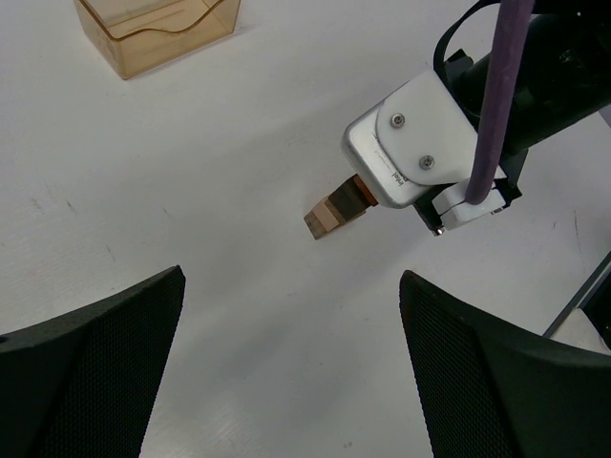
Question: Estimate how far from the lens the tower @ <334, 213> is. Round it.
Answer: 0.36 meters.

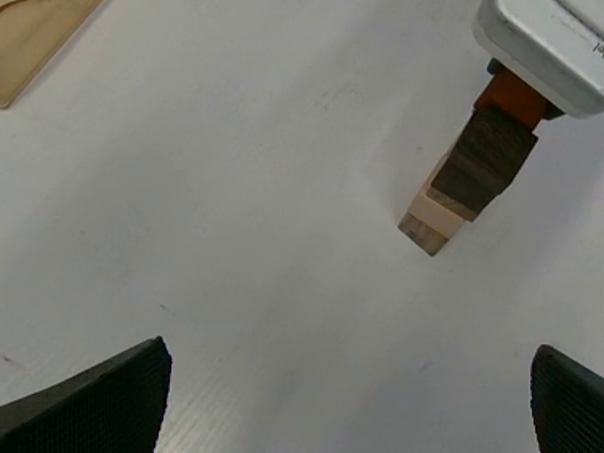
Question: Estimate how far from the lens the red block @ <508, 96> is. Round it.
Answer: 0.28 meters.

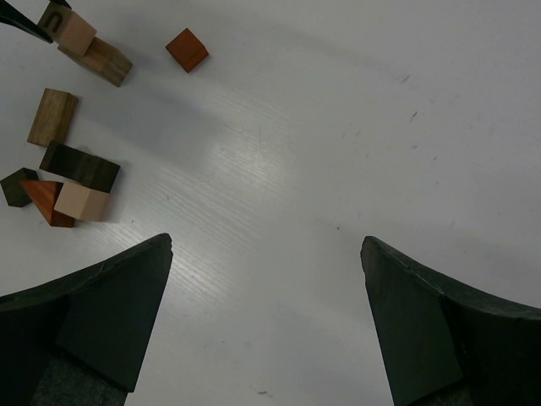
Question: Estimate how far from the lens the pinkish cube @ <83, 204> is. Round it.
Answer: 0.30 meters.

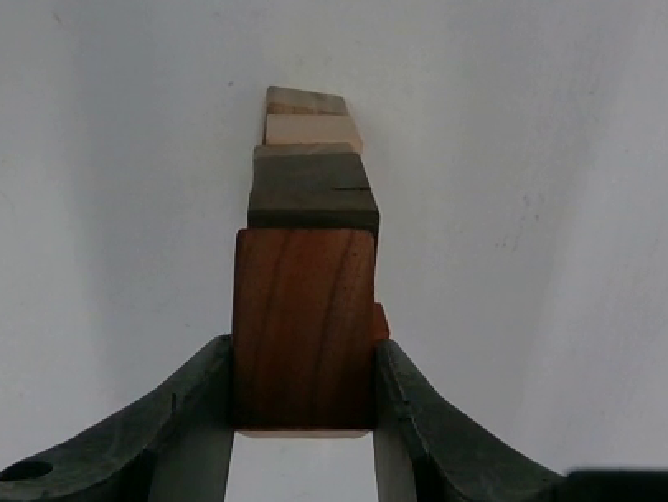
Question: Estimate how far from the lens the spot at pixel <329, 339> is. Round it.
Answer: 0.14 meters.

